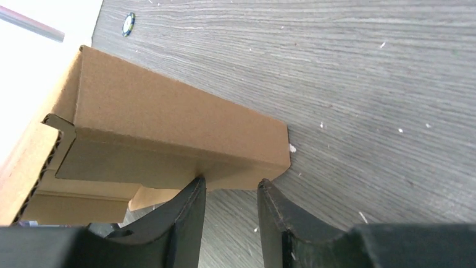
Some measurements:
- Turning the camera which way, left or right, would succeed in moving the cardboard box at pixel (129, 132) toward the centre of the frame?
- Left
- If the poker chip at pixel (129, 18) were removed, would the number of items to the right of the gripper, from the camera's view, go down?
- No
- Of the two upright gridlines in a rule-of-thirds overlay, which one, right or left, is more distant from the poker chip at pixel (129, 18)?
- Right
